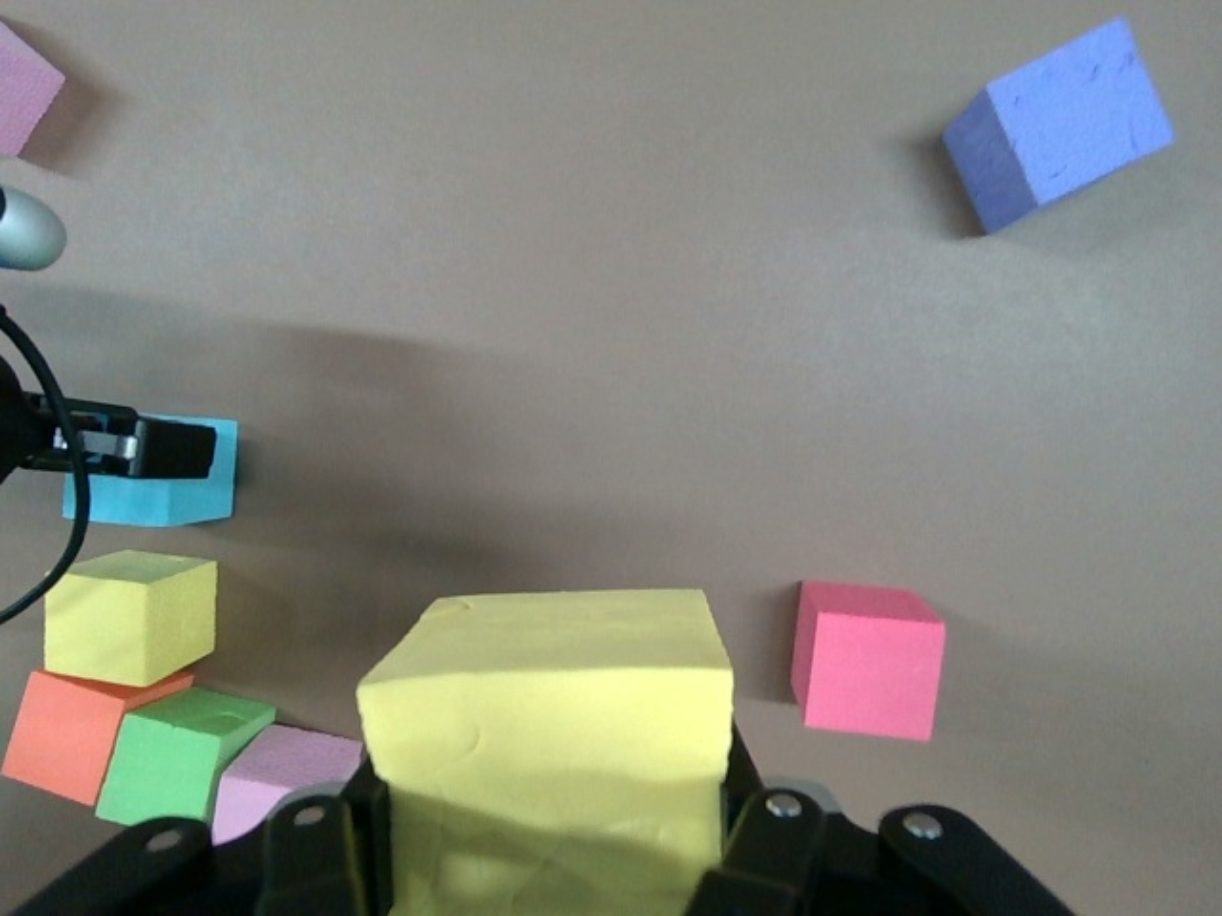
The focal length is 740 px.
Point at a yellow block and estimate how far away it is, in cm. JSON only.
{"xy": [128, 615], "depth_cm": 40.5}
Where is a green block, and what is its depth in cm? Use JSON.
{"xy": [176, 745], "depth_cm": 40.5}
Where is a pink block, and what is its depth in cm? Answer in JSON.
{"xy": [867, 644], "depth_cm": 35.4}
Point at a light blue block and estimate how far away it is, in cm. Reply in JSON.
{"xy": [149, 504], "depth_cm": 39.3}
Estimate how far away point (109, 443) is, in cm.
32.9
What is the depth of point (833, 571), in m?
0.410
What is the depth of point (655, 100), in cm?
39.8
